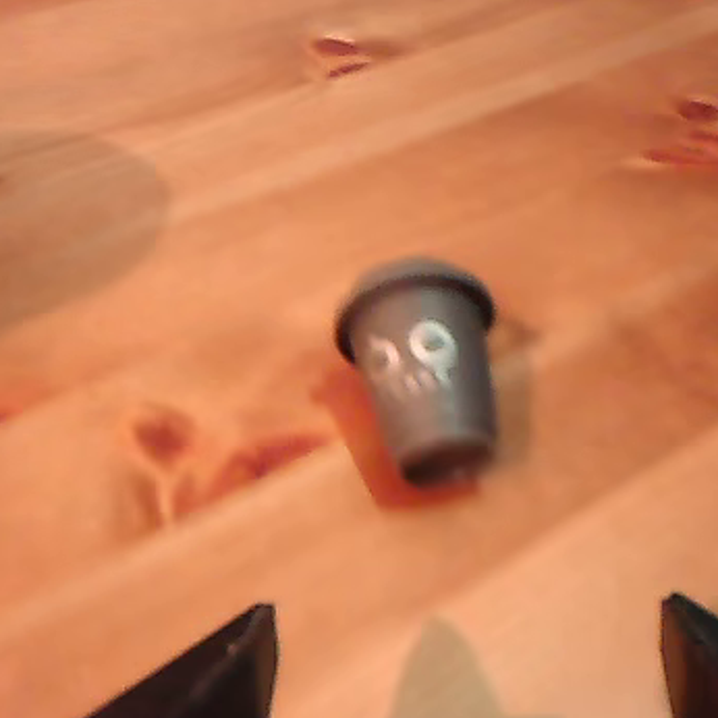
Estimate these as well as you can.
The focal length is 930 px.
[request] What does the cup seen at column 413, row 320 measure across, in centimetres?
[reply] 2.7cm or so.
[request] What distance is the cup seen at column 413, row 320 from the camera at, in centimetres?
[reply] That's 19.3cm.
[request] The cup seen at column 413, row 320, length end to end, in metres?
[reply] Estimated 0.048m.
